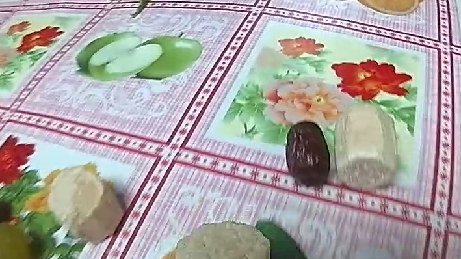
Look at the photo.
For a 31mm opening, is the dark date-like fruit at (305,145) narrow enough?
Yes
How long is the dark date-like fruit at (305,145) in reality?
26mm
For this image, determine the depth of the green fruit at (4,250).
144mm
